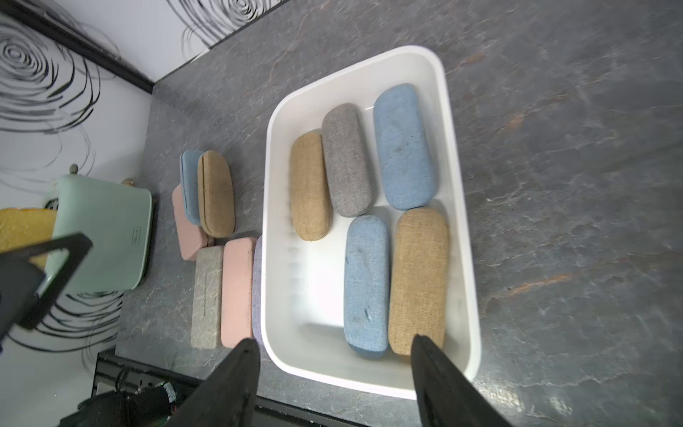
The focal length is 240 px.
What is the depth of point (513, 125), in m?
0.282
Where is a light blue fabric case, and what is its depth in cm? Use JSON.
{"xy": [409, 177], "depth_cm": 29.1}
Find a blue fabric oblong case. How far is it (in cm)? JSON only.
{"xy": [190, 156], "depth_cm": 48.6}
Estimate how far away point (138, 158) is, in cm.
72.0
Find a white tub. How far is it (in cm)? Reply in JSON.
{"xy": [302, 279], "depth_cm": 36.7}
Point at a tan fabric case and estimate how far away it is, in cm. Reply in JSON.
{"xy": [421, 249], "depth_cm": 27.2}
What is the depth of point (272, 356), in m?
0.293
